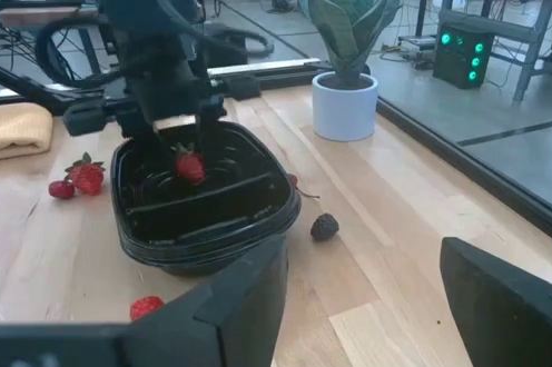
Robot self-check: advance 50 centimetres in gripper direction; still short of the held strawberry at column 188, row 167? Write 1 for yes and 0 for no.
0
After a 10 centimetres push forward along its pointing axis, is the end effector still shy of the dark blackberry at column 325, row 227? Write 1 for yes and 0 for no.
1
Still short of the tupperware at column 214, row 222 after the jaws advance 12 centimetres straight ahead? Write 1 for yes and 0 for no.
1
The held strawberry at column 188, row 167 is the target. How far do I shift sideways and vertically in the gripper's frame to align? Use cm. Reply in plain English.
The in-plane displacement from the gripper axis to the held strawberry at column 188, row 167 amounts to 16.3 centimetres to the left and 5.0 centimetres down.
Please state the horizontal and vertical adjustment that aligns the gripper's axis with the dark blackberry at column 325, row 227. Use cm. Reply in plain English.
Shift 1.5 centimetres to the left and 9.2 centimetres down.
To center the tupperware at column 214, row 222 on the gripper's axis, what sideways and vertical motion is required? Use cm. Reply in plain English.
Aligning the claw with the tupperware at column 214, row 222 in the tool frame takes 12.6 centimetres to the left and 9.4 centimetres down.
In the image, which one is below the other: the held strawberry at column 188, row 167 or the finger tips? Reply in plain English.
In the image, the finger tips are below the held strawberry at column 188, row 167.
